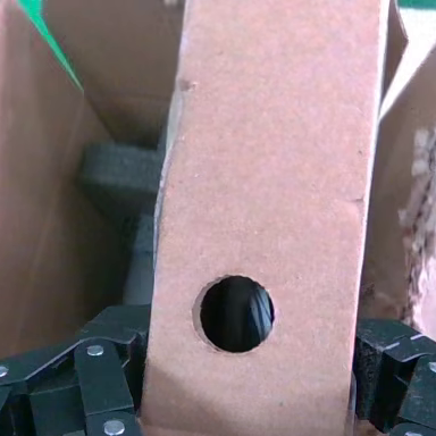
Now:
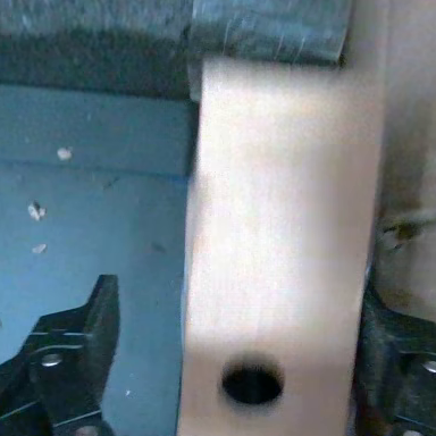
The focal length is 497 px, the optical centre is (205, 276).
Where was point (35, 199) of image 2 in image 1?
hidden
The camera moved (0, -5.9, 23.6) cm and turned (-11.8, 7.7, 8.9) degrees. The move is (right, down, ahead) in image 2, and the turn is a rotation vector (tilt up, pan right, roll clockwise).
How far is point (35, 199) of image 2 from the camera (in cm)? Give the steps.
Same point in image 1: hidden, so can't triangulate
Depth by eye ~ 28.3 cm
